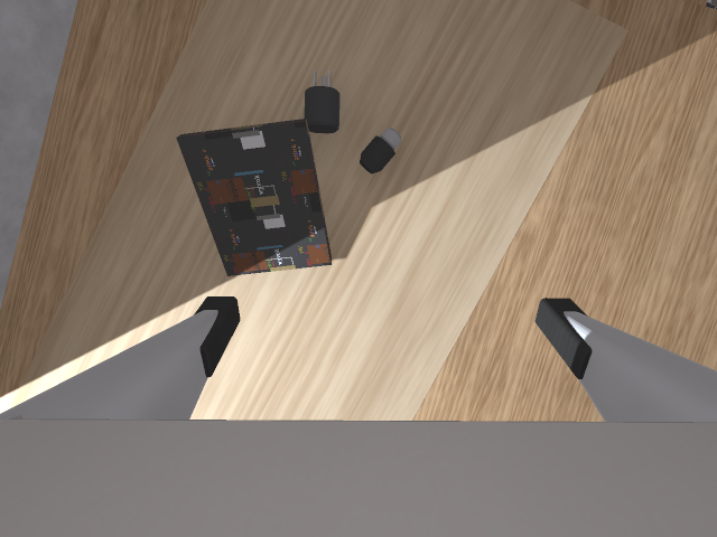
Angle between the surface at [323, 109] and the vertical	86°
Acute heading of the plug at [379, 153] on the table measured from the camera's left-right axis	49°
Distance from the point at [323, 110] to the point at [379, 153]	5.9 cm
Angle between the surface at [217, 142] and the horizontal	31°
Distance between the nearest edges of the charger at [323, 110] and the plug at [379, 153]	2.9 cm
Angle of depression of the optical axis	87°
